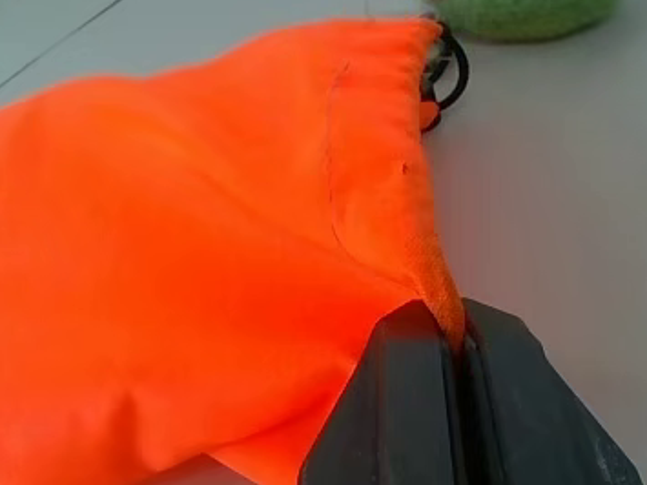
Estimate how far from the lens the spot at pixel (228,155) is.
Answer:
6.2 in.
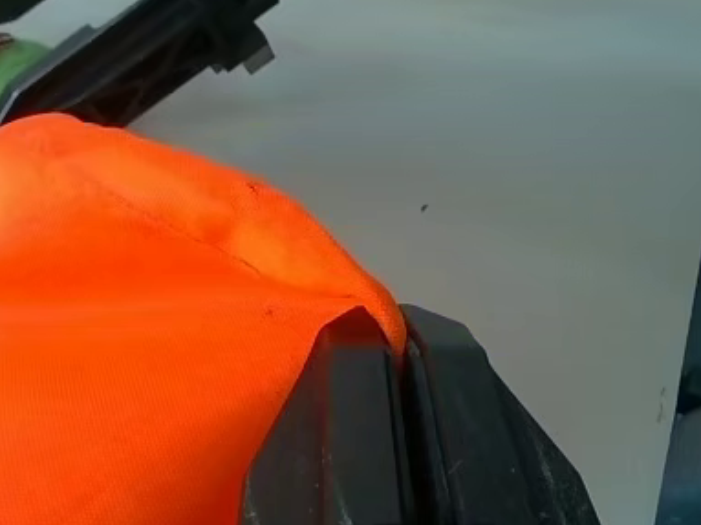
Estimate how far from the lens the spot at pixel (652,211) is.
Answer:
8.0 in.
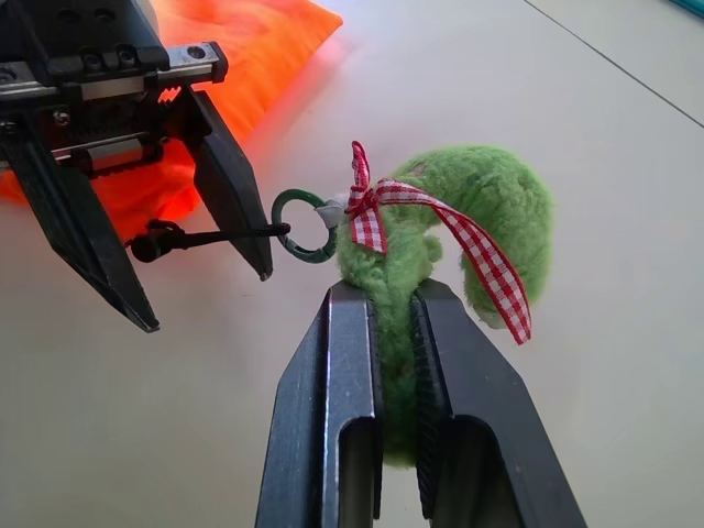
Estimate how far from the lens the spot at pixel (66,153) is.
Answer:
5.4 in.
